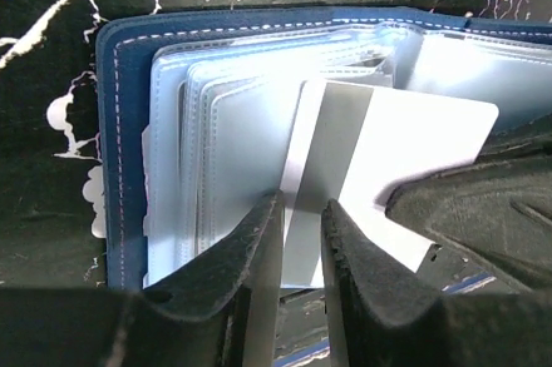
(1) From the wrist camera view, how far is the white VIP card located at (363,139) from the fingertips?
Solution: around 28 mm
